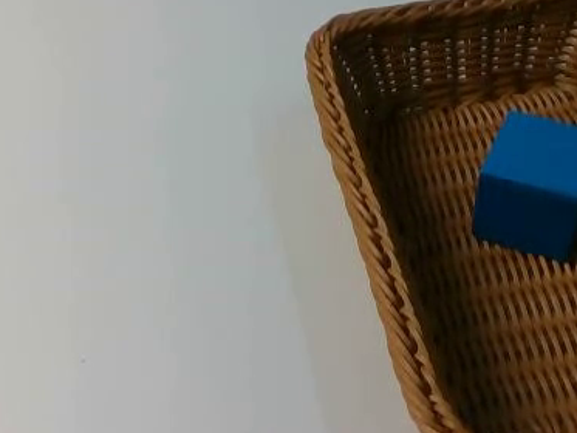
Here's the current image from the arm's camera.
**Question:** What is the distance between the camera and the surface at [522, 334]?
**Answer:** 0.471 metres

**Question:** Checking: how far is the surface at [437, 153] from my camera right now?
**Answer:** 0.565 metres

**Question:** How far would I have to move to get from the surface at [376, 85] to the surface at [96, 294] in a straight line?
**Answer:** 0.209 metres

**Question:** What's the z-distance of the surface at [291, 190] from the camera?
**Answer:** 0.566 metres

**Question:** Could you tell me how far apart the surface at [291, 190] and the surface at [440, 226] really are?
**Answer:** 0.095 metres

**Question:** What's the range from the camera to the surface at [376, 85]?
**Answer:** 0.579 metres

